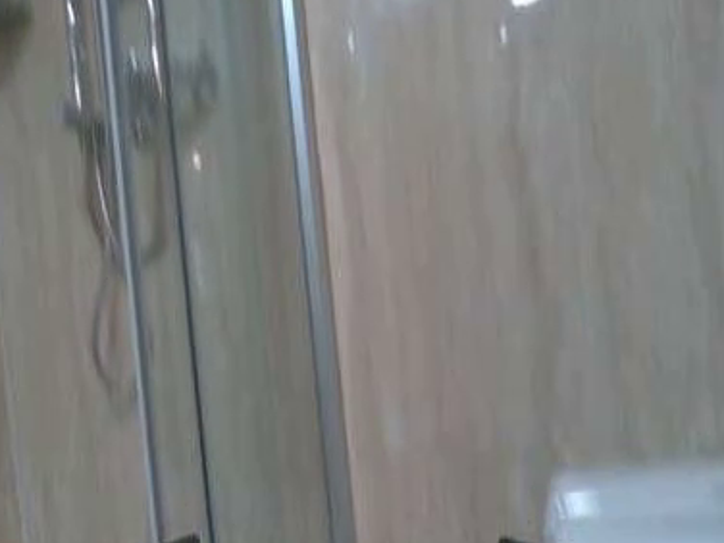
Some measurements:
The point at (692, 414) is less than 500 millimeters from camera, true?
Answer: Nope.
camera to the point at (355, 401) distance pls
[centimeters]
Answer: It's 109.1 centimeters away.
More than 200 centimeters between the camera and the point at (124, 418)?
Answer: Nope.
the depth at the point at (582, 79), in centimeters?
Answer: Close to 96.8 centimeters.
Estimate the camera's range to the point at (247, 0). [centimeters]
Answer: 116.5 centimeters or so.
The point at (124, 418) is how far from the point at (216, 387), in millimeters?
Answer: About 233 millimeters.
